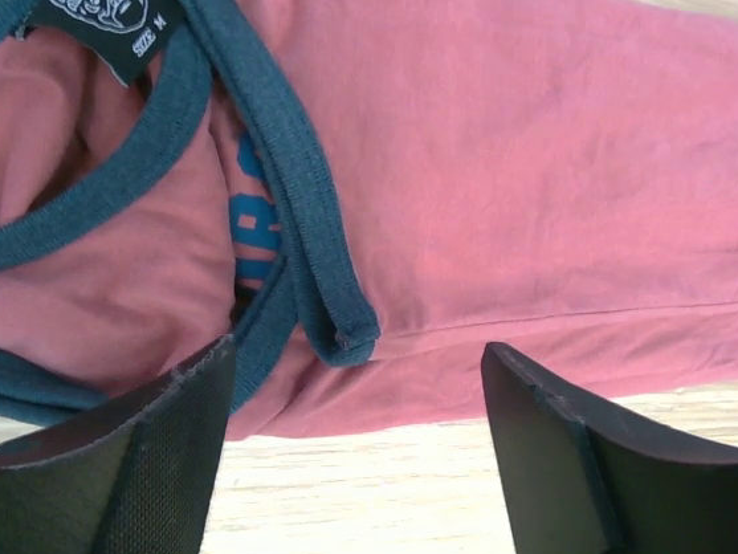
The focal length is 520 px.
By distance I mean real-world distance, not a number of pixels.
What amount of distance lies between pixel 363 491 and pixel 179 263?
135mm

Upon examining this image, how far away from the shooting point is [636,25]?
24.0 cm

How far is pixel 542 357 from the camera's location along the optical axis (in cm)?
25.1

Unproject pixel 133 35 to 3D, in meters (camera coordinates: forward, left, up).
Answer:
(0.153, 0.069, 0.071)

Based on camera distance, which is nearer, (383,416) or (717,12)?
(383,416)

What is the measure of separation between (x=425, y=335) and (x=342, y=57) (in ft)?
0.362

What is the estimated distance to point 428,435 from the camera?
247mm

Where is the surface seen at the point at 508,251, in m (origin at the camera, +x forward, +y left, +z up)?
(0.228, -0.061, 0.011)

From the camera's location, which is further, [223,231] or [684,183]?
[684,183]

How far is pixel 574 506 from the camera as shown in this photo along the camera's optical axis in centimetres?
8.6

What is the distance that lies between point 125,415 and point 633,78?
255 millimetres

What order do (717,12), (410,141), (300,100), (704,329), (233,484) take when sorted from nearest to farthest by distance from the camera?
(300,100) < (410,141) < (233,484) < (717,12) < (704,329)

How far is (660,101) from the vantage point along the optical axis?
0.814 feet

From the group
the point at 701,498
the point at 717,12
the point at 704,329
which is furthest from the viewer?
the point at 704,329

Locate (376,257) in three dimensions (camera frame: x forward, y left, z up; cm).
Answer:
(19.7, -0.3, 0.7)

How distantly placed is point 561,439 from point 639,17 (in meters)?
0.229

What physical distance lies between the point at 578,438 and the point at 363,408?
0.149 metres

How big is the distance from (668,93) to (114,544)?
0.927ft

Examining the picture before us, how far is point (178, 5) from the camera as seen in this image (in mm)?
163

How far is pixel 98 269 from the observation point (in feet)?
0.617

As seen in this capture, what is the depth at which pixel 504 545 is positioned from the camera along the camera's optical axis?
0.889 feet

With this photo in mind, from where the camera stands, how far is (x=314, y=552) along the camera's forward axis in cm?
23.9

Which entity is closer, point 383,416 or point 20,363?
point 20,363
